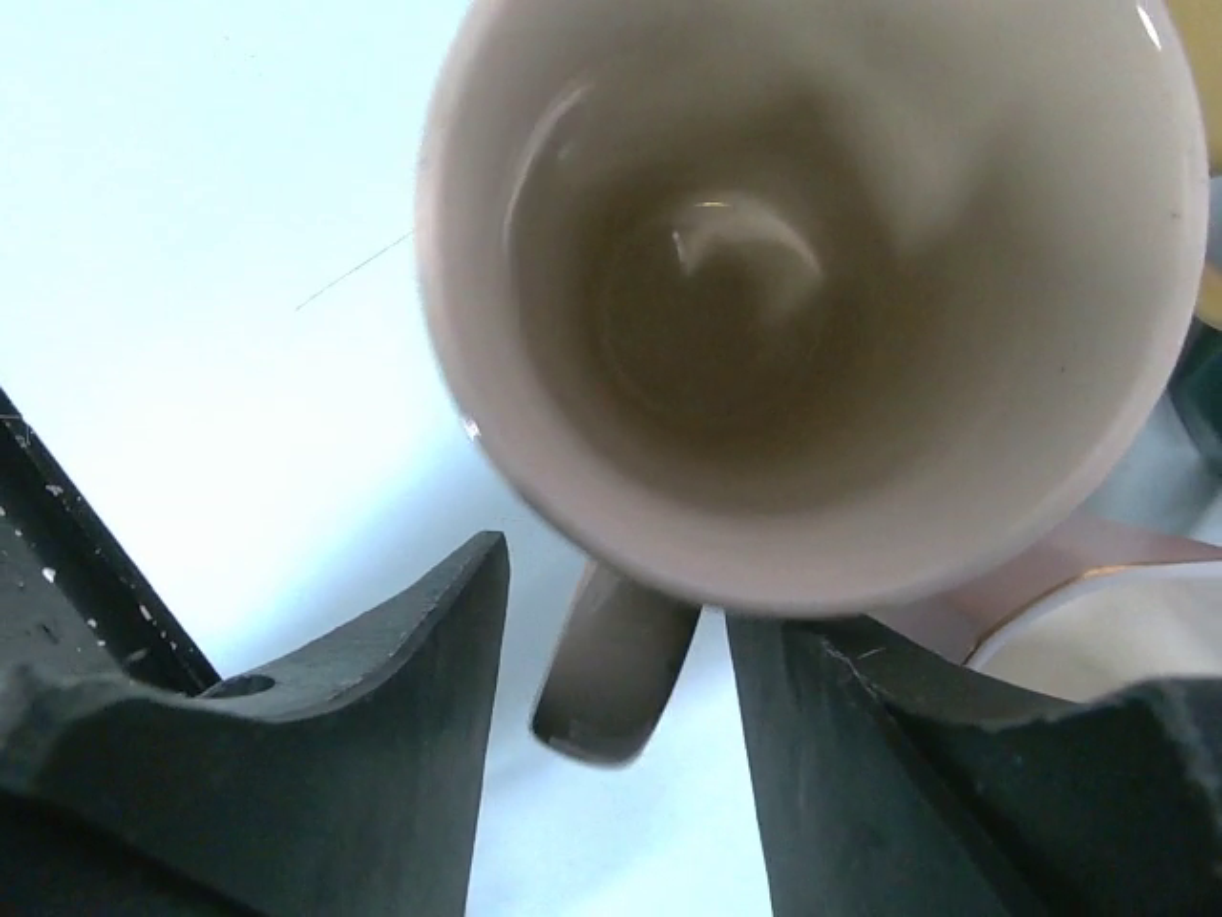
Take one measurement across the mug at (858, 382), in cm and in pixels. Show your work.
Actual size ≈ 8.1 cm
Endpoints: (449, 382), (1163, 382)
Size in the image = 1163 − 449 = 714 px
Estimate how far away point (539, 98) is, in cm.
10.7
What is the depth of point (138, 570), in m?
0.240
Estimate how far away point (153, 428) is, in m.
0.236
